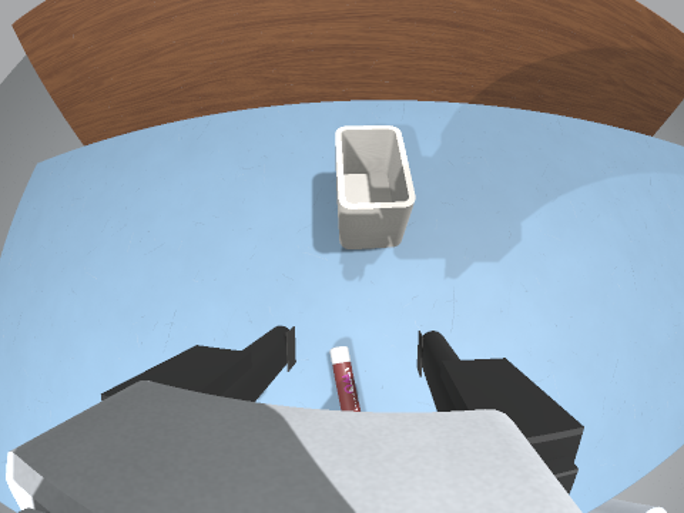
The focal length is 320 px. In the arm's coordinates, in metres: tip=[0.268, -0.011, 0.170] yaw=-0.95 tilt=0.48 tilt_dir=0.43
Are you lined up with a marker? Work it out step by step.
Marker: pixel (345, 379)
Going straight down, the gripper lands at: (352, 368)
Offset right in the picture ≈ -0.005 m
Offset up in the picture ≈ -0.010 m
Picture right, in the arm's axes = (cos(yaw), sin(yaw)) = (cos(-0.95), sin(-0.95)) = (0.582, -0.813)
Picture up, in the arm's axes = (-sin(yaw), cos(yaw)) = (0.813, 0.582)
Move = offset right × picture right + offset up × picture up = -0.005 × (0.582, -0.813) + (-0.010) × (0.813, 0.582) = (-0.011, -0.002) m
Goal = tip + move = (0.268, -0.011) + (-0.011, -0.002) = (0.257, -0.013) m
Length of the move = √((-0.011)² + (-0.002)²) = 0.011 m
Lined up (within 0.02 m)? 0.011 < 0.02, so yes
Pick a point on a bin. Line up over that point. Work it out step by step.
Bin: pixel (372, 181)
Going straight down, the gripper lands at: (352, 368)
Offset right in the picture ≈ 0.012 m
Offset up in the picture ≈ 0.188 m
Picture right, in the arm's axes = (cos(yaw), sin(yaw)) = (cos(-0.95), sin(-0.95)) = (0.582, -0.813)
Picture up, in the arm's axes = (-sin(yaw), cos(yaw)) = (0.813, 0.582)
Move = offset right × picture right + offset up × picture up = 0.012 × (0.582, -0.813) + 0.188 × (0.813, 0.582) = (0.160, 0.100) m
Goal = tip + move = (0.268, -0.011) + (0.160, 0.100) = (0.428, 0.089) m
Length of the move = √(0.160² + 0.100²) = 0.189 m
Lined up already (within 0.02 m)? 0.189 ≥ 0.02, so no
